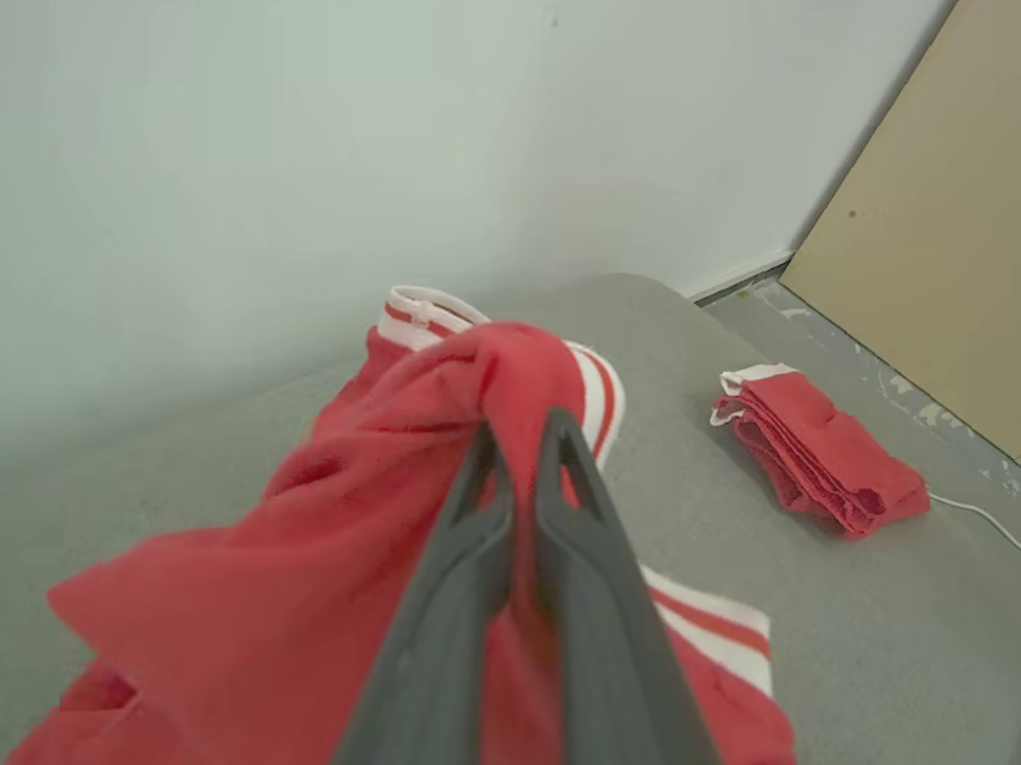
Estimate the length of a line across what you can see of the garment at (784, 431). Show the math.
Real span ≈ 16.0 cm
Endpoints: (721, 376), (887, 522)
Span in the image = √((887 − 721)² + (522 − 376)²) = 221 px
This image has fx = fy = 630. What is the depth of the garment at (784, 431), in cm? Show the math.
Depth = focal length × real span / span in the image = 630 × 16.0 / 221 = 45.6 cm
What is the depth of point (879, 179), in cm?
113.4
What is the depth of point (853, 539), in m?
0.47
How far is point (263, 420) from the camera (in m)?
0.43
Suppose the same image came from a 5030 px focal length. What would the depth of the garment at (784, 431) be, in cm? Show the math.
Depth = focal length × real span / span in the image = 5030 × 16.0 / 221 = 364.2 cm
